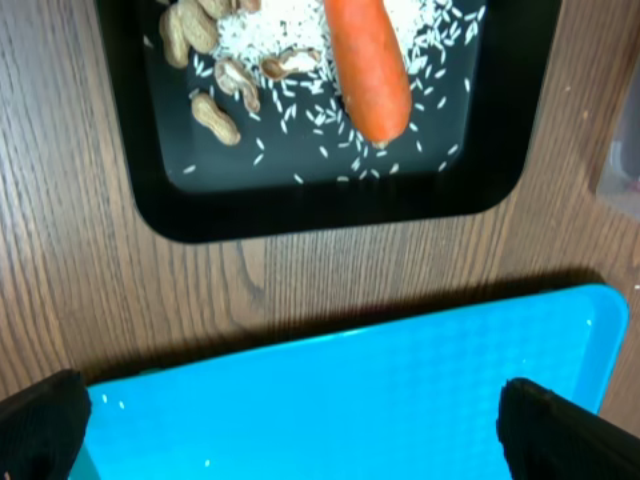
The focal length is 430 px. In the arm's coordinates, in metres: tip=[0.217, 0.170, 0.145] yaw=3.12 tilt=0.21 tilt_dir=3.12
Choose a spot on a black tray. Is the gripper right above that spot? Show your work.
Black tray: at (242, 200)
Where the gripper would land: (233, 181)
Error right in the image ≈ 0.003 m
Error up in the image ≈ -0.010 m
Image right, in the arm's axes = (cos(yaw), sin(yaw)) = (cos(3.12), sin(3.12)) = (-1.000, 0.022)
Image up, in the arm's axes = (-sin(yaw), cos(yaw)) = (-0.022, -1.000)
Move = error right × image right + error up × image up = 0.003 × (-1.000, 0.022) + (-0.010) × (-0.022, -1.000) = (-0.003, 0.010) m
Target = tip + move = (0.217, 0.170) + (-0.003, 0.010) = (0.214, 0.180) m
Length of the move = √((-0.003)² + 0.010²) = 0.010 m
Lined up (within 0.02 m)? 0.010 < 0.02, so yes
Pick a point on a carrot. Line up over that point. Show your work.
Carrot: at (368, 55)
Where the gripper would land: (233, 181)
Error right in the image ≈ 0.059 m
Error up in the image ≈ 0.062 m
Image right, in the arm's axes = (cos(yaw), sin(yaw)) = (cos(3.12), sin(3.12)) = (-1.000, 0.022)
Image up, in the arm's axes = (-sin(yaw), cos(yaw)) = (-0.022, -1.000)
Move = error right × image right + error up × image up = 0.059 × (-1.000, 0.022) + 0.062 × (-0.022, -1.000) = (-0.060, -0.061) m
Target = tip + move = (0.217, 0.170) + (-0.060, -0.061) = (0.157, 0.109) m
Length of the move = √((-0.060)² + (-0.061)²) = 0.086 m
Already lined up (within 0.02 m)? 0.086 ≥ 0.02, so no
